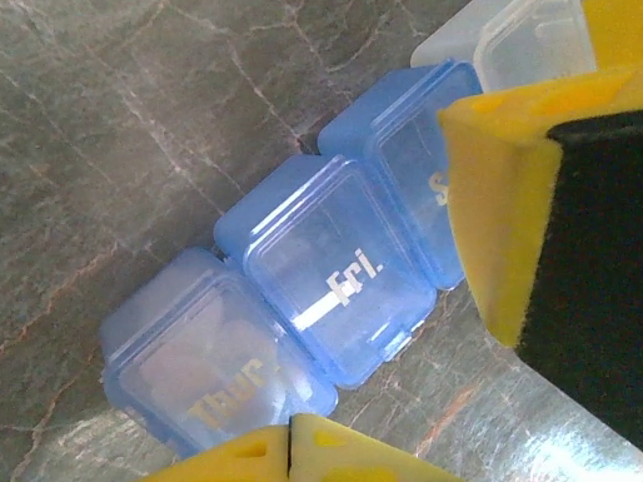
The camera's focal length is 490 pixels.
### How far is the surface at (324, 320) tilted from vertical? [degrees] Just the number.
86

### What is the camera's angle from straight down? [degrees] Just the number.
33

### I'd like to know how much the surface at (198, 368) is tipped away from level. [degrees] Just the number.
5

